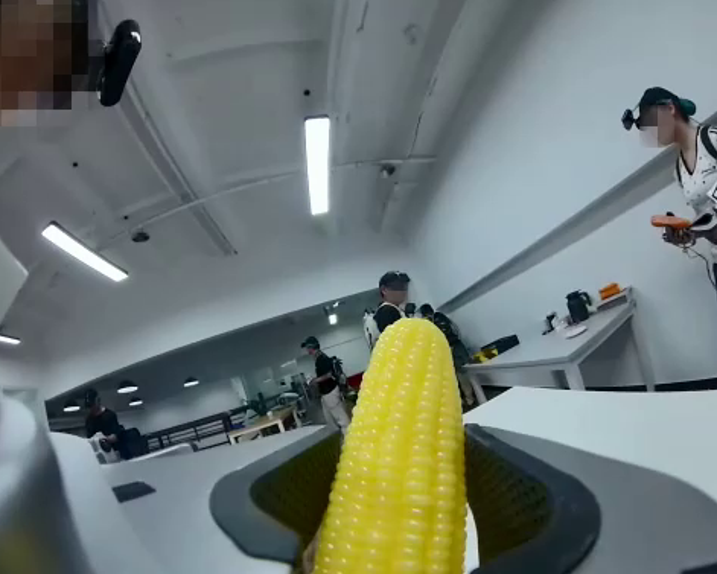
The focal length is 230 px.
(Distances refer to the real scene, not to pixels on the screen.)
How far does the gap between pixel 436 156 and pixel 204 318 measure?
405.9 centimetres

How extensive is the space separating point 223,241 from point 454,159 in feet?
11.03

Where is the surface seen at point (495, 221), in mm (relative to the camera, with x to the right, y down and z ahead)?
(1327, -683, 2004)

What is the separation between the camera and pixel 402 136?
242.0 cm

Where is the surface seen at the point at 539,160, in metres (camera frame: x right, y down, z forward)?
(1.358, -1.046, 1.365)

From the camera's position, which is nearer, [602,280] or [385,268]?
[602,280]

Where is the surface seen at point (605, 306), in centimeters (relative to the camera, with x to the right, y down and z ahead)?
(174.6, 9.5, 108.2)

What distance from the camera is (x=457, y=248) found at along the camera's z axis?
272.1 cm

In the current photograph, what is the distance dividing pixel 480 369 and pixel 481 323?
1.51 meters

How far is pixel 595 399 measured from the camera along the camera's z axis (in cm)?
33.6

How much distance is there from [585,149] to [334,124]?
7.285 ft

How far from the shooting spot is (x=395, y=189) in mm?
3002

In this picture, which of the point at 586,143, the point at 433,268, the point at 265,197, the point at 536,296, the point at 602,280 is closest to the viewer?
the point at 586,143

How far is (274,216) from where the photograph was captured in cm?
339.0

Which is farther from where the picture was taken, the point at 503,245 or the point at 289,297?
the point at 289,297

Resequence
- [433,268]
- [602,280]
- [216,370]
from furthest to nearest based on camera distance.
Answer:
1. [216,370]
2. [433,268]
3. [602,280]

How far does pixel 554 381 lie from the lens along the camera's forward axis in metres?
1.66

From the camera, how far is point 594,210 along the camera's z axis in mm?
1098

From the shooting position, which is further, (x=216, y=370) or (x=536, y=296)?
(x=216, y=370)

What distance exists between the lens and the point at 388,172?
96.12 inches

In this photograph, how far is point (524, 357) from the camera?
42.22 inches

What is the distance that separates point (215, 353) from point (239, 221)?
13.310 ft

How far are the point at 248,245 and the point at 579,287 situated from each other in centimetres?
437.7
